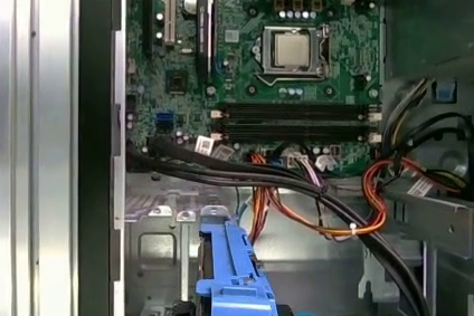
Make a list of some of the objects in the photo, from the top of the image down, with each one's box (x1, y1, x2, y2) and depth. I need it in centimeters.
- black memory slot: [219, 103, 369, 121]; 41.4 cm
- black memory slot: [219, 122, 369, 144]; 41.5 cm

